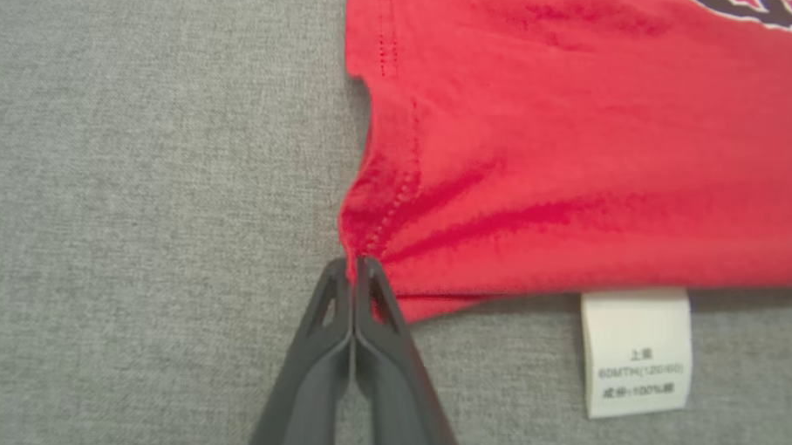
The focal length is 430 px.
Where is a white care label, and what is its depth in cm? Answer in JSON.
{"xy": [638, 350], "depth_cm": 10.5}
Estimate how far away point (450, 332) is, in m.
0.111
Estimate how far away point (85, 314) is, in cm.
10.7
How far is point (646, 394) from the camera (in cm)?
10.3
